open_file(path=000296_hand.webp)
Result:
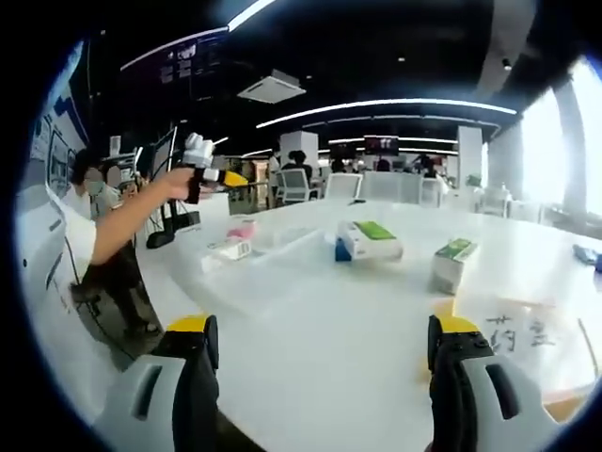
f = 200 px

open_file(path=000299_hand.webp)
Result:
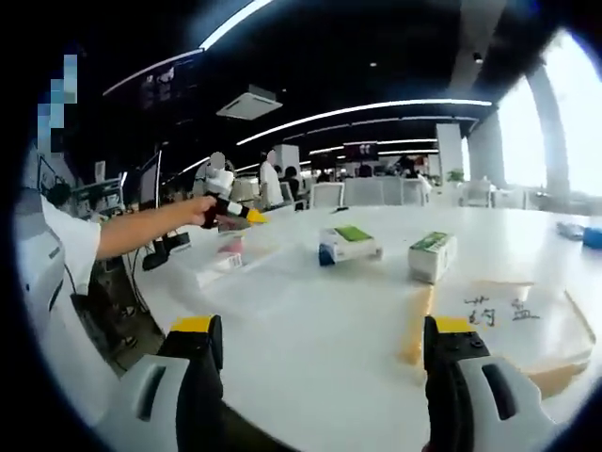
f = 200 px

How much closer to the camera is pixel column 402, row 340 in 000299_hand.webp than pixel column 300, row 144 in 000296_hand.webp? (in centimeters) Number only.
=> 455.1
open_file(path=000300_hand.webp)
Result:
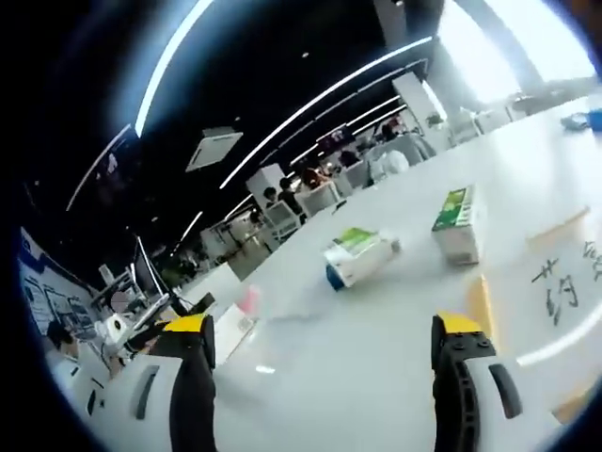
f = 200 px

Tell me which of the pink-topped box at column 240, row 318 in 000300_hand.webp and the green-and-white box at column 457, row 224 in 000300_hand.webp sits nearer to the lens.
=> green-and-white box
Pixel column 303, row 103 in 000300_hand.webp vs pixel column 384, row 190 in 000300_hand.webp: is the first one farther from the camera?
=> yes
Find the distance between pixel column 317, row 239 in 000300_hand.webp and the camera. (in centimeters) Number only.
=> 68.8
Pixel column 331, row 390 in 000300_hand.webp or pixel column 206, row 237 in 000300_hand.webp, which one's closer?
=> pixel column 331, row 390 in 000300_hand.webp
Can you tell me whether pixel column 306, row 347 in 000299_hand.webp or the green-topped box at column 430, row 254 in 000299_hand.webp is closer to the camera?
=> pixel column 306, row 347 in 000299_hand.webp
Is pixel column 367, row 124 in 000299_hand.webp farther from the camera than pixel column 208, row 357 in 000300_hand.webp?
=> yes
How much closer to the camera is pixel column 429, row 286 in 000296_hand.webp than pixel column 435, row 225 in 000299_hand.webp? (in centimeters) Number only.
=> 34.0
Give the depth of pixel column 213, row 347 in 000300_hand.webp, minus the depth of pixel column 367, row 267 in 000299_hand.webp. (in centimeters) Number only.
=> -28.8
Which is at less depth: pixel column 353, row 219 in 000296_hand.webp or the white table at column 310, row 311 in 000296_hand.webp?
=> white table at column 310, row 311 in 000296_hand.webp
